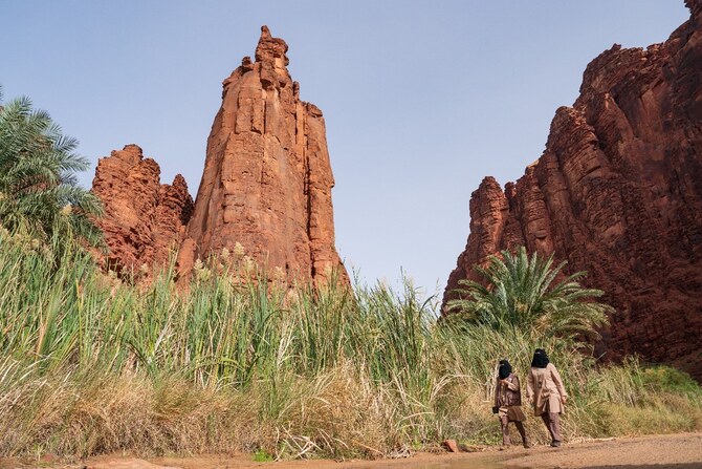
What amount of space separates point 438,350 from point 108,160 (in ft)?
85.8

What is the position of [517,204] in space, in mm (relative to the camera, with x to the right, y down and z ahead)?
(17186, -3144, 50594)

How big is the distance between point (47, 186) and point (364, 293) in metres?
10.9

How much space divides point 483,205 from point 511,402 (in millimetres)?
48813

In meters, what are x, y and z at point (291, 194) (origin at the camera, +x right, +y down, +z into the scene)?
(-3.29, -2.22, 27.20)

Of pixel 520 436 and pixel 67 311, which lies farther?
pixel 520 436

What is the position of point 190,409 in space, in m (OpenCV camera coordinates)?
(-1.48, 1.61, 4.49)

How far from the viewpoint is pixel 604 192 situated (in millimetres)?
38031

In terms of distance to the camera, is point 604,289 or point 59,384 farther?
point 604,289

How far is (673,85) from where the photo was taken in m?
33.8

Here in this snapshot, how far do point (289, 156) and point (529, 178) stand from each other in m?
29.3

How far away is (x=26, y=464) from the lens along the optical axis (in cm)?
346

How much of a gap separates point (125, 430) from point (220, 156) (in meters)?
23.5

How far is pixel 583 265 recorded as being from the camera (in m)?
38.1

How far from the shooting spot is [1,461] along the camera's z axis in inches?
133

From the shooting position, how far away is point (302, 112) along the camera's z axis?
111ft

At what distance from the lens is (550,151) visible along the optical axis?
155 ft

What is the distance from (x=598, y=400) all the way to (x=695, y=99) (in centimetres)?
3071

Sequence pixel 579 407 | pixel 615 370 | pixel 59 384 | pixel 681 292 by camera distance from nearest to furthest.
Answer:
pixel 59 384, pixel 579 407, pixel 615 370, pixel 681 292

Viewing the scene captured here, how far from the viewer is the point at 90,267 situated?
19.6ft

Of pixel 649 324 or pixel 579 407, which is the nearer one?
pixel 579 407

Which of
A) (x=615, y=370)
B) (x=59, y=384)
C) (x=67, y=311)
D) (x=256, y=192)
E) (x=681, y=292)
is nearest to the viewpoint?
(x=59, y=384)

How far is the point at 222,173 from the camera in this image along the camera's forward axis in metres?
24.7
